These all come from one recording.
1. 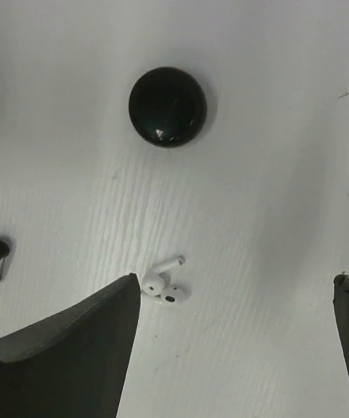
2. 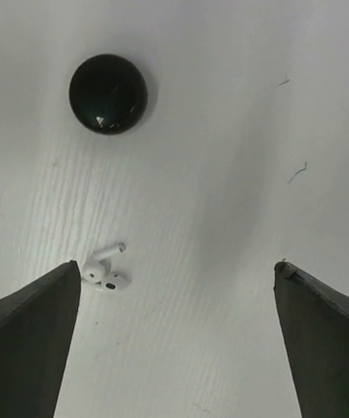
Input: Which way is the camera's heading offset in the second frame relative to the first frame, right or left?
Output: right
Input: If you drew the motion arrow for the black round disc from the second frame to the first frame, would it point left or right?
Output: right
